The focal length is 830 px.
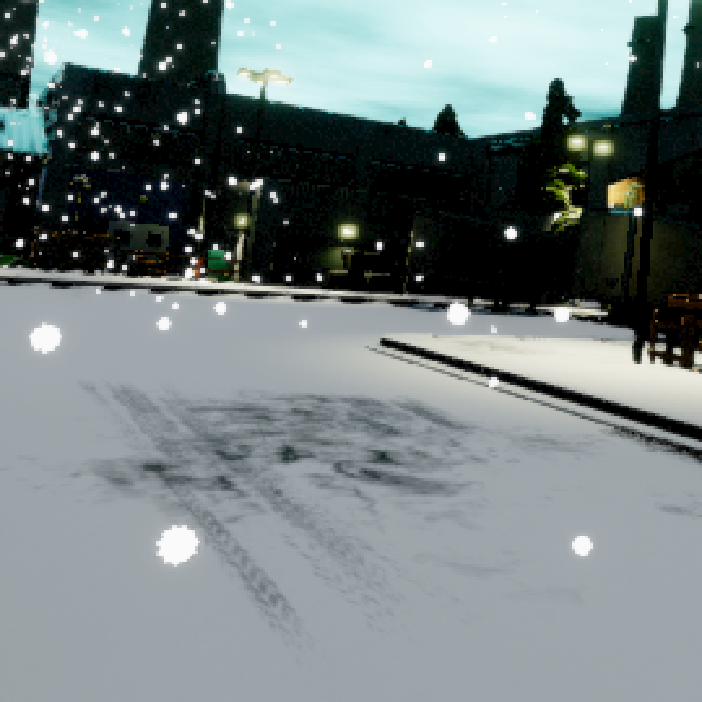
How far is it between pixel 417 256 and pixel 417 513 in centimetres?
2972

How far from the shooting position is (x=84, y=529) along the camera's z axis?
22.9ft

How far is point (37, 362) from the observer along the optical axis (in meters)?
14.8

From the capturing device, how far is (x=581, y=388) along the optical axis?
44.5ft

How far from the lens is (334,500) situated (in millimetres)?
7917

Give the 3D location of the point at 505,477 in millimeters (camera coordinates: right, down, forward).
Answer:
(1661, 1264, 8962)

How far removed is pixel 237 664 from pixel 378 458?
184 inches

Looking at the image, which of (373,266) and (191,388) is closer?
(191,388)

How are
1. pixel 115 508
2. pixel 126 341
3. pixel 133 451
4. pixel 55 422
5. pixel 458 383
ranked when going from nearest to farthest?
1. pixel 115 508
2. pixel 133 451
3. pixel 55 422
4. pixel 458 383
5. pixel 126 341

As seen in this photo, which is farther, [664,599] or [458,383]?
[458,383]

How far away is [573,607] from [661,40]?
1578 centimetres

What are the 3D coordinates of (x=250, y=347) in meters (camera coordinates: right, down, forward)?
(-1.98, -0.23, 18.76)

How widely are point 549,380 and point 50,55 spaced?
29.6 feet

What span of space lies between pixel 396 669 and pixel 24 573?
2.57m

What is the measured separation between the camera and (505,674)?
15.8ft

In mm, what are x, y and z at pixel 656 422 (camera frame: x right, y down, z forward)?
(4390, 1017, 11757)

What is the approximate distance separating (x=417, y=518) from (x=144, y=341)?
12.0 meters

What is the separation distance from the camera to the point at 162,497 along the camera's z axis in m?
7.78

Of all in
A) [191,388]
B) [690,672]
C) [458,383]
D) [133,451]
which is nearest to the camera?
[690,672]

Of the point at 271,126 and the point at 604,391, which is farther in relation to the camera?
the point at 271,126

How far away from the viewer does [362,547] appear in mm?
6729

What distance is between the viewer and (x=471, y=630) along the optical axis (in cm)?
536

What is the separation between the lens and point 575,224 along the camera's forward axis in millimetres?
48264
